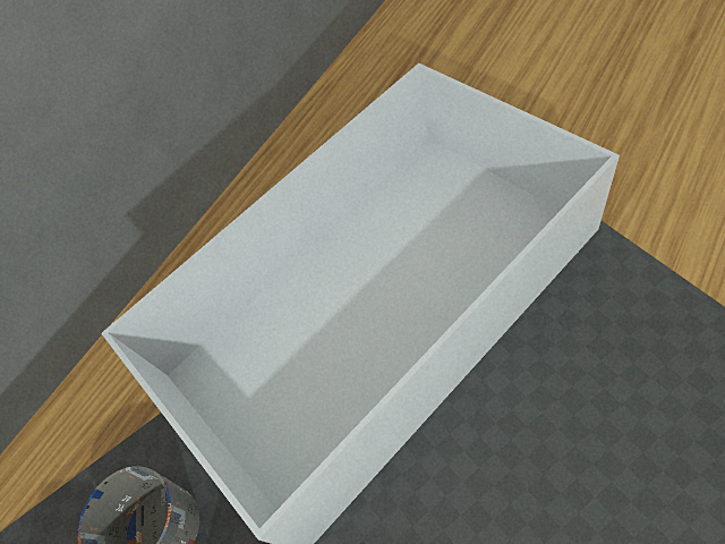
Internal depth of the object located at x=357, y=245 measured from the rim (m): 0.081
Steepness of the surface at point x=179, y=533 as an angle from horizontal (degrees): 85
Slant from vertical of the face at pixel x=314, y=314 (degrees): 90
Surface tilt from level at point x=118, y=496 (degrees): 85
